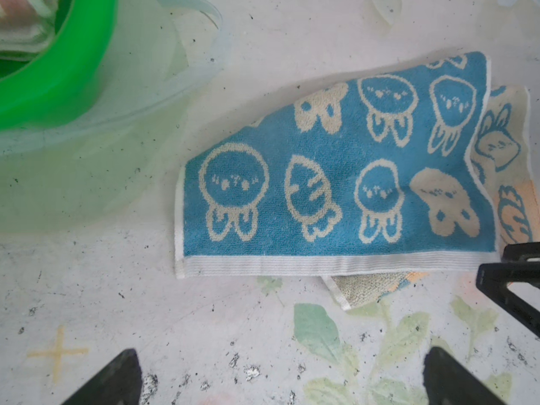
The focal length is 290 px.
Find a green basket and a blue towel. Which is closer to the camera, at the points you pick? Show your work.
Green basket: at (39, 93), depth: about 11.2 cm
Blue towel: at (344, 187), depth: about 22.4 cm
Depths: 11.2 < 22.4
Answer: green basket
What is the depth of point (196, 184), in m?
0.204
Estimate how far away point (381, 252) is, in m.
0.227
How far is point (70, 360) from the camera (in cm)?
18.3
